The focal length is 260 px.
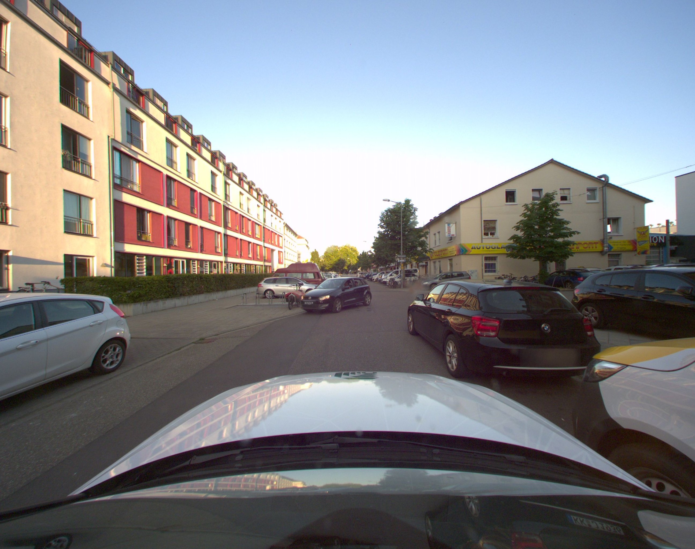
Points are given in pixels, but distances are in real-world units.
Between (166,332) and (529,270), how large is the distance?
93.5 feet

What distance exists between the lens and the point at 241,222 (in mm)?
37608

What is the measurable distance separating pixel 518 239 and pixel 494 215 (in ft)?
13.6

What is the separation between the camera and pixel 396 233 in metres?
27.8

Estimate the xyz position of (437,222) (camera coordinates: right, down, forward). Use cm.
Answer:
(1047, -611, 3206)

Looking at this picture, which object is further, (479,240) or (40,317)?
(479,240)

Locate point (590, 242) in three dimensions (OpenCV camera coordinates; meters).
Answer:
(22.87, -2.91, 24.93)

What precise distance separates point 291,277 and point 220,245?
1842 cm

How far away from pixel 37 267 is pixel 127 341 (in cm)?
1398

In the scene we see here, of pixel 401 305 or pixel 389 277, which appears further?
pixel 389 277

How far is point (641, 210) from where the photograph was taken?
82.4ft

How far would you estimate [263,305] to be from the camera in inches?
527

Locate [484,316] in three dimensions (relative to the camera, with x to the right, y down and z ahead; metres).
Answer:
(1.78, 0.58, 3.50)

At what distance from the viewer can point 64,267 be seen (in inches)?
558

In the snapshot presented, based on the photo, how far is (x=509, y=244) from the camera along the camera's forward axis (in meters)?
22.0

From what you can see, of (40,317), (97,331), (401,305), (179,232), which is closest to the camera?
(40,317)

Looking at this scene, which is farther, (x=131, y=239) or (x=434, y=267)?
(x=434, y=267)

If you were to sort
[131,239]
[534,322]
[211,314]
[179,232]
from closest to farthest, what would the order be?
1. [534,322]
2. [211,314]
3. [131,239]
4. [179,232]

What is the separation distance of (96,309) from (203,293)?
12295 mm

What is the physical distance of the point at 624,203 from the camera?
25.1 meters

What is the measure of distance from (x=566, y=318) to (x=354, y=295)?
8.65 metres

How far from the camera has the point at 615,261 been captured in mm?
25422

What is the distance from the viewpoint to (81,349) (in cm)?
410
